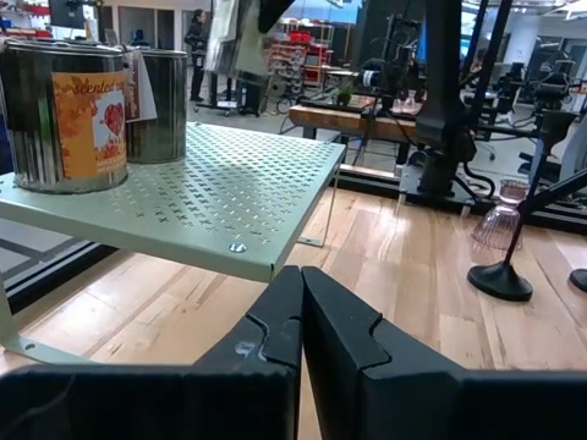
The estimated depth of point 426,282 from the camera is 18.8 in.
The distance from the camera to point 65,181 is 9.7 in.
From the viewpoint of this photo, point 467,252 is 22.4 in away.
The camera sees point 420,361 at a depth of 2.4 in.
